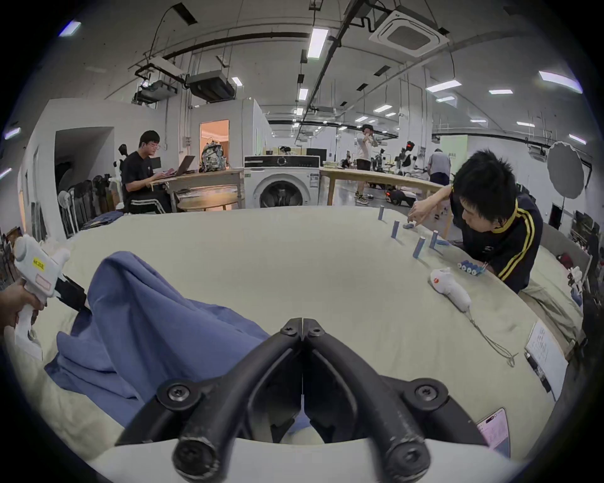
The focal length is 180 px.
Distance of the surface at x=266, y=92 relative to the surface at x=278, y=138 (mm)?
Roughly 2176 mm.

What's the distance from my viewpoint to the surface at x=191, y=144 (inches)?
Roughly 196.5 in.

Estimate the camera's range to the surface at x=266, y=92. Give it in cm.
Roughly 562.9 cm.

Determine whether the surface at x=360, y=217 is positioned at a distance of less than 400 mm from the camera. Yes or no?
No.

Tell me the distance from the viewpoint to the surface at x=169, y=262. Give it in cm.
Roughly 40.5 cm.

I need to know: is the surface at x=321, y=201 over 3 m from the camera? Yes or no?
No.

